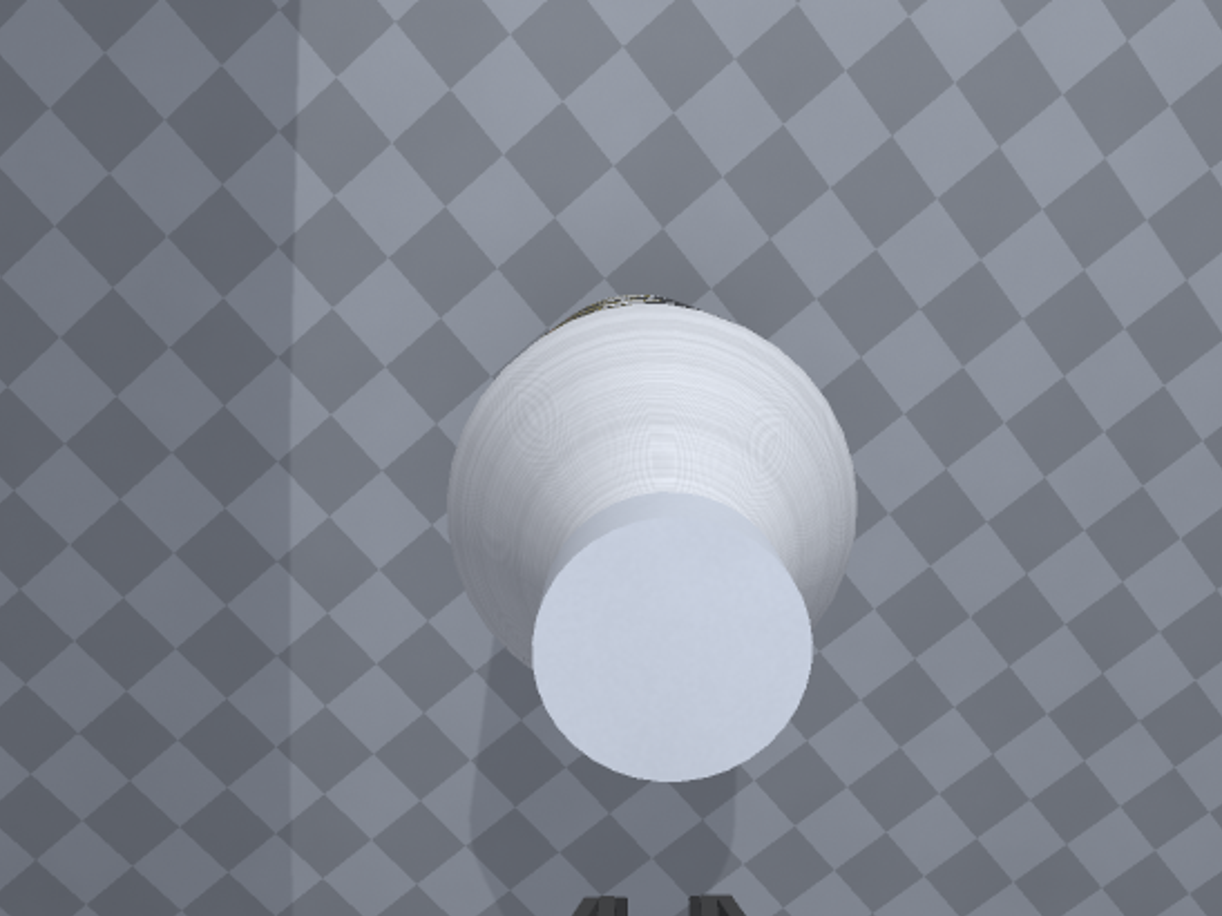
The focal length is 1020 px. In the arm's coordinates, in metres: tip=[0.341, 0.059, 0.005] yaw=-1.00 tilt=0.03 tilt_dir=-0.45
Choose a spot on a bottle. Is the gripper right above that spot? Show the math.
Bottle: at (660, 575)
Where the gripper would land: (645, 700)
Offset right in the image ~ 0.000 m
Offset up in the image ~ 0.036 m
Image right, in the arm's axes = (cos(yaw), sin(yaw)) = (cos(-1.00), sin(-1.00)) = (0.540, -0.841)
Image up, in the arm's axes = (-sin(yaw), cos(yaw)) = (0.841, 0.540)
Move = offset right * image right + offset up * image up = 0.000 * (0.540, -0.841) + 0.036 * (0.841, 0.540) = (0.030, 0.019) m
Goal = tip + move = (0.341, 0.059) + (0.030, 0.019) = (0.371, 0.078) m
Distance to move = sqrt(0.030**2 + 0.019**2) = 0.036 m
Lined up (within 0.02 m)? 0.036 >= 0.02, so no
